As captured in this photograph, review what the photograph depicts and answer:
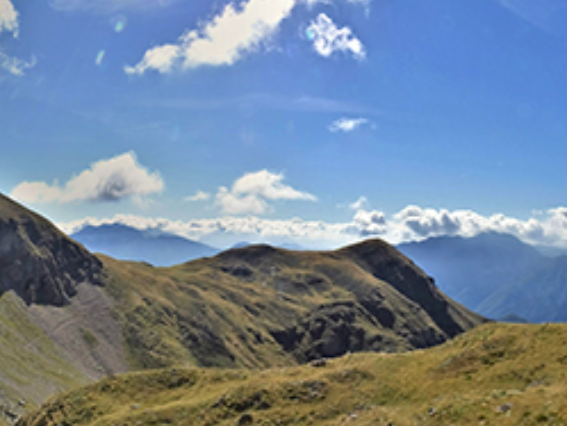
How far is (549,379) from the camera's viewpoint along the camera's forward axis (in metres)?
56.2

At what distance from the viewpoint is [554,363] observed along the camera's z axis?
59.5 meters

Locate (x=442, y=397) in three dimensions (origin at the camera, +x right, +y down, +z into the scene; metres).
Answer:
(10.24, 12.91, 57.24)

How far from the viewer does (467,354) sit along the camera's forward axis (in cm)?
6702

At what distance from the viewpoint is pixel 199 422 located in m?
66.4

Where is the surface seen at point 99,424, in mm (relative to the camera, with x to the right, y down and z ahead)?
(-18568, 20496, 72668)

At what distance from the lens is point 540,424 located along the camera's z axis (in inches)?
1648

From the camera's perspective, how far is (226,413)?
66.4 meters

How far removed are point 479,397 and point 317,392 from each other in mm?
20229

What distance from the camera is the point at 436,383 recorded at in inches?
2506

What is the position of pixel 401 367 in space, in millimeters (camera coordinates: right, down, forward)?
(9305, 13592, 71134)

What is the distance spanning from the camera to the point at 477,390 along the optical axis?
2297 inches

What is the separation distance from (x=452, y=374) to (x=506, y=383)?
6627 millimetres

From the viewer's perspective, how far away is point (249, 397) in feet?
221
